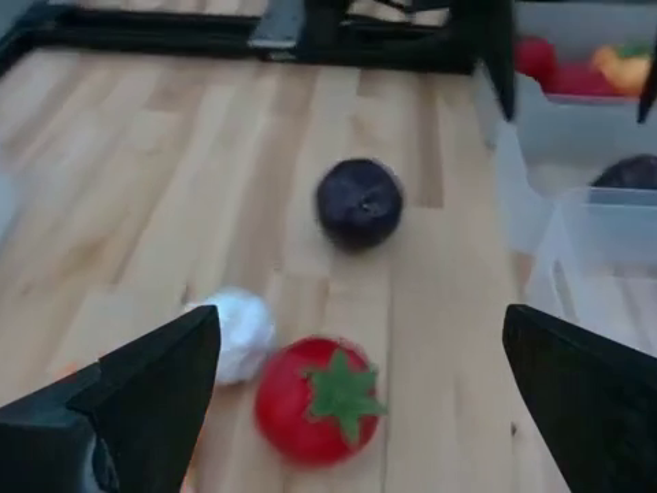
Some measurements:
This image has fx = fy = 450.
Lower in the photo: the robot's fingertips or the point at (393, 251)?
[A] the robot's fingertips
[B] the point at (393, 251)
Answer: [A] the robot's fingertips
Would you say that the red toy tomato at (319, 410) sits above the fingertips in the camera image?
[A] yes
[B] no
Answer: [B] no
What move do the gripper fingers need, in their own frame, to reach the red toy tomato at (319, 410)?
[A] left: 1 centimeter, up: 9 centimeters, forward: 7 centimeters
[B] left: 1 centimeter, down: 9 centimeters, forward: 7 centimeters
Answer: [B] left: 1 centimeter, down: 9 centimeters, forward: 7 centimeters
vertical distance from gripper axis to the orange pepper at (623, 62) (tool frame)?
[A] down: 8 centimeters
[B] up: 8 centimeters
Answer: [B] up: 8 centimeters
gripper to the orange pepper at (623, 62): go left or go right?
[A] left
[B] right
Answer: [B] right
